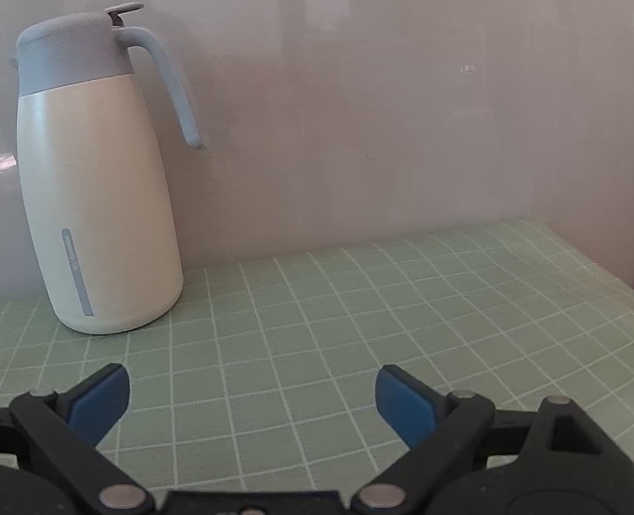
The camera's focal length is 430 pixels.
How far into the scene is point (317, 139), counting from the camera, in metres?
Roughly 0.474 m from the viewpoint.
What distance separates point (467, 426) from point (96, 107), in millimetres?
It's about 324 mm.
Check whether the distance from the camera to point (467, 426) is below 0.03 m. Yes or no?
No
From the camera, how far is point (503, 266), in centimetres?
Its depth is about 45.4 cm.
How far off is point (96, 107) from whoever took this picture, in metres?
About 0.291 m from the camera.
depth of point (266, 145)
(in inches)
18.1 in or so.
